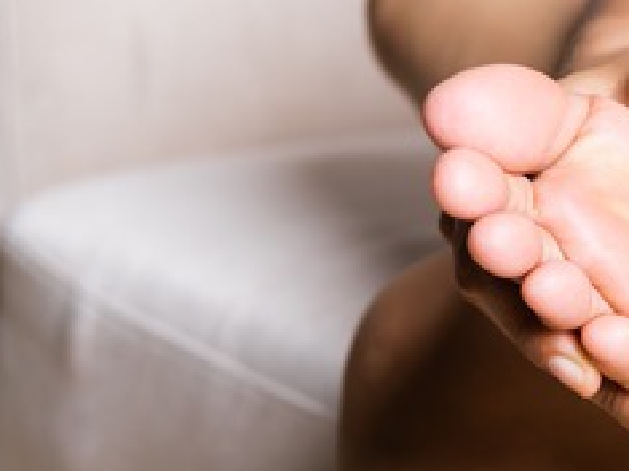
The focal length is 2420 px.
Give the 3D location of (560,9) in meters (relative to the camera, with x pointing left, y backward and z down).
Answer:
(-0.10, -0.99, -0.09)

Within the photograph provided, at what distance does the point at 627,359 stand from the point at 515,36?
1.34ft

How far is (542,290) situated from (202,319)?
2.39 ft

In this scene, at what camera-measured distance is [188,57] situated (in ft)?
5.28

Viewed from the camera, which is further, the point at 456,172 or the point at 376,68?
the point at 376,68

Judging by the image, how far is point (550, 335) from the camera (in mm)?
595

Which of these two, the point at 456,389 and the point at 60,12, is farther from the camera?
the point at 60,12

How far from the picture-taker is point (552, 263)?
567 millimetres

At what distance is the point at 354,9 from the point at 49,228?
0.31 metres

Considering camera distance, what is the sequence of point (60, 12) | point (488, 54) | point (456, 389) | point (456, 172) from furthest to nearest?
point (60, 12)
point (488, 54)
point (456, 389)
point (456, 172)

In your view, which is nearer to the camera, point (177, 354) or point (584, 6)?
point (584, 6)

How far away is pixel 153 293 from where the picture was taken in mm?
1336

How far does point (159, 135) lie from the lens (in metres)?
1.61

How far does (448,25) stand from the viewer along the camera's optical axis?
1.02 metres

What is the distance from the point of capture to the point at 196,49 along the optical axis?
1.61 metres

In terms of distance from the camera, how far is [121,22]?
5.20 feet

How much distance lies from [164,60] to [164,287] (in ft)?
1.01

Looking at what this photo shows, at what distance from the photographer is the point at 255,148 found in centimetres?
164

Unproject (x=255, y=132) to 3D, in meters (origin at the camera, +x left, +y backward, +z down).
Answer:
(0.04, -1.65, -0.07)

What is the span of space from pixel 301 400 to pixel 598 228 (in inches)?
23.9

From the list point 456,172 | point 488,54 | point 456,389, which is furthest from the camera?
point 488,54

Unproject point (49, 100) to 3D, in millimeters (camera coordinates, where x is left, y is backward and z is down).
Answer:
(167, -1560, -86)

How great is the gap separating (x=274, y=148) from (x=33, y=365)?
0.82 feet
